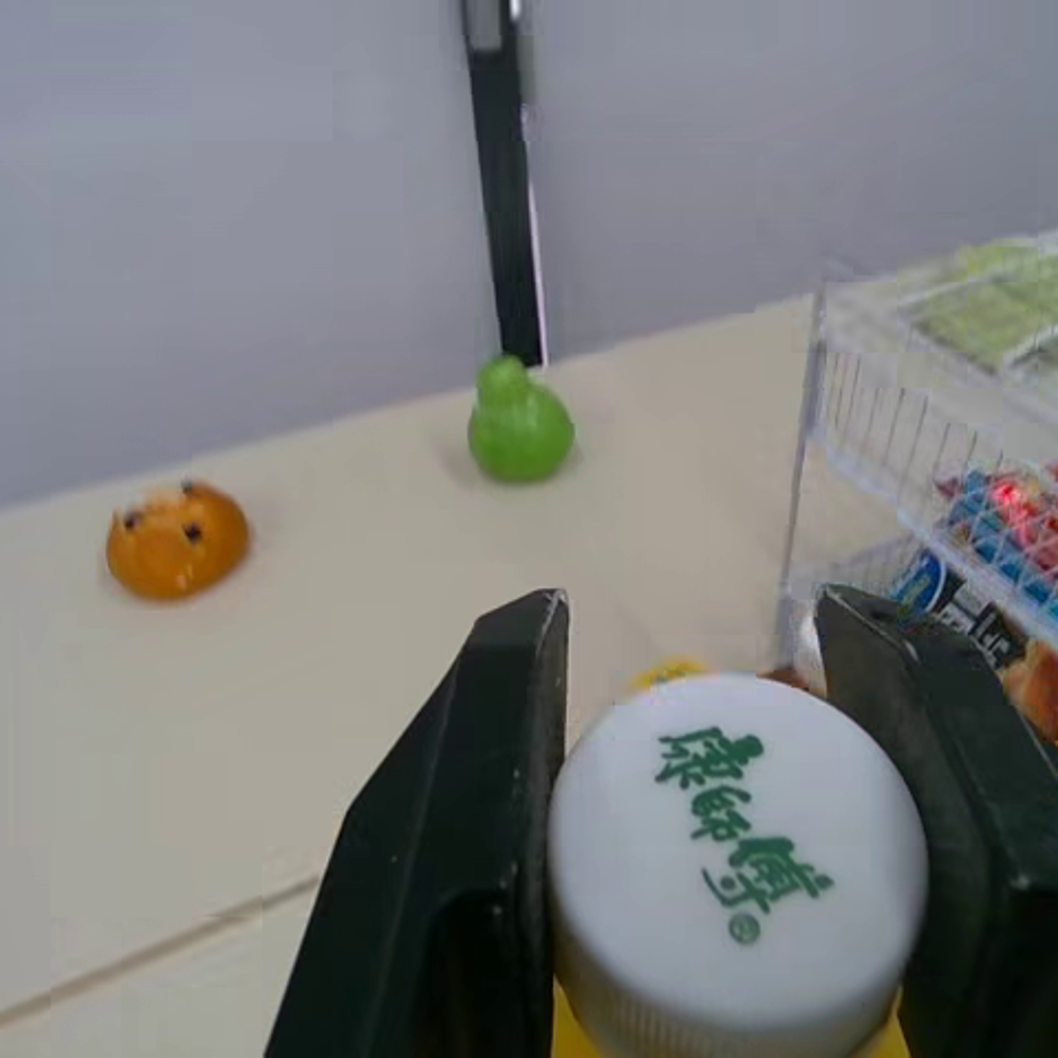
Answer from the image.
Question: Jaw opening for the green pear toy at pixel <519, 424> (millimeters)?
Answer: Around 75 mm, I'd say.

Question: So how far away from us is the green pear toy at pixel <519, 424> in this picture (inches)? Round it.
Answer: Maybe 23 in.

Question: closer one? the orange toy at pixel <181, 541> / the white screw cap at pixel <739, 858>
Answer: The white screw cap is the nearer one.

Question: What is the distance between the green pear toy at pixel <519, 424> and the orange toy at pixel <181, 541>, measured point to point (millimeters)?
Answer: My estimate is 223 mm.

